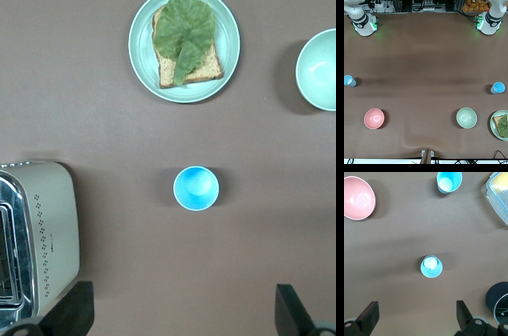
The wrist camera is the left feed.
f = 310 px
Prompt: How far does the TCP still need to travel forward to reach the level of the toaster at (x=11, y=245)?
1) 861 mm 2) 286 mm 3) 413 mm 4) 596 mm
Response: 2)

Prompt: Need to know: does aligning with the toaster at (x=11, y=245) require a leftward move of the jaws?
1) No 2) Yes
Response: 2)

